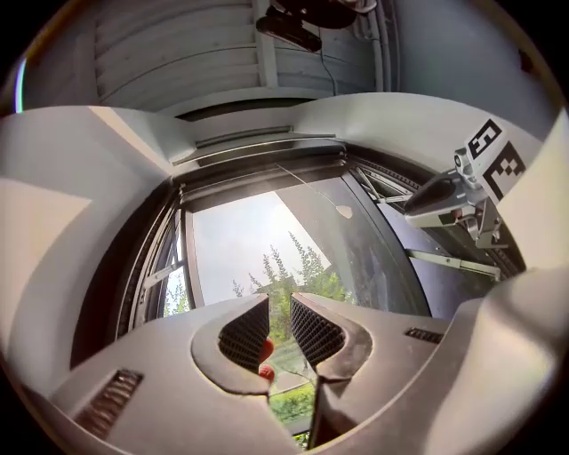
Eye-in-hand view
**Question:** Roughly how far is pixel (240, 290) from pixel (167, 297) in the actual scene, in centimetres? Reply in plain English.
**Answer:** The actual distance between pixel (240, 290) and pixel (167, 297) is close to 17.6 centimetres.

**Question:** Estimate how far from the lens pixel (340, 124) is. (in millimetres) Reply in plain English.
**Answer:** Measured from the camera, pixel (340, 124) is 512 millimetres away.

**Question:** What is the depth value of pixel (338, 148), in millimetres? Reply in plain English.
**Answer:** Relative to the camera, pixel (338, 148) sits at a depth of 502 millimetres.

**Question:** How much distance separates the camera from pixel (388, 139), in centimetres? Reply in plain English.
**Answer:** Measured from the camera, pixel (388, 139) is 34.6 centimetres away.

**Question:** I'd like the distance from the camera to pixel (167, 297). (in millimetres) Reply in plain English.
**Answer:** Relative to the camera, pixel (167, 297) sits at a depth of 222 millimetres.

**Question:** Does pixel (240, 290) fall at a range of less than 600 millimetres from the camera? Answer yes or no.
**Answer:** yes

